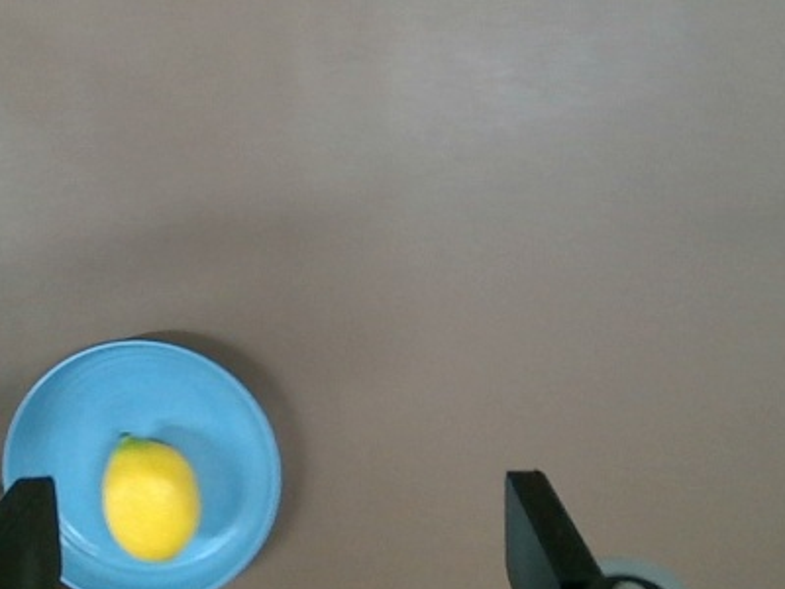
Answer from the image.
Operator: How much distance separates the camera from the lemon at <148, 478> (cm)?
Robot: 50.9 centimetres
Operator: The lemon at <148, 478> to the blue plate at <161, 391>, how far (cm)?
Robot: 6.7 centimetres
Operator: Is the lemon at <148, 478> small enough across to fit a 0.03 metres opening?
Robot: no
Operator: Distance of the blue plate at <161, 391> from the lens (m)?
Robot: 0.557 metres
